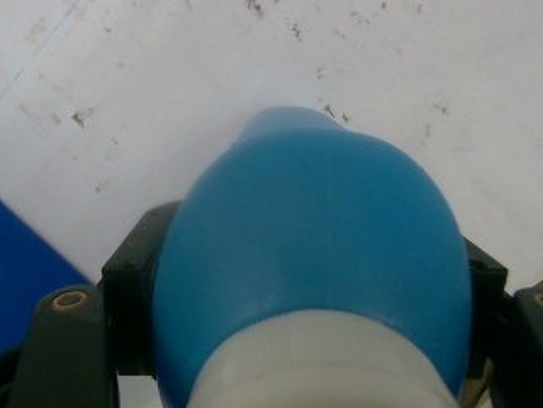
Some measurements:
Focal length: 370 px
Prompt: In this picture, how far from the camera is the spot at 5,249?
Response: ~19.3 centimeters

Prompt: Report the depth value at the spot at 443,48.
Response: ~19.9 centimeters

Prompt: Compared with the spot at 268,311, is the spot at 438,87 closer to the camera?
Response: No

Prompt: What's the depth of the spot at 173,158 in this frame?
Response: ~20.7 centimeters

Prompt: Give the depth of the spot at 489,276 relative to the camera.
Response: ~8.0 centimeters

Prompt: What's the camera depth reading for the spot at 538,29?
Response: ~20.0 centimeters

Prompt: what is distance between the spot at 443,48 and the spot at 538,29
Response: ~4.9 centimeters

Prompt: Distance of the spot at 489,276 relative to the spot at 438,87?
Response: ~15.0 centimeters

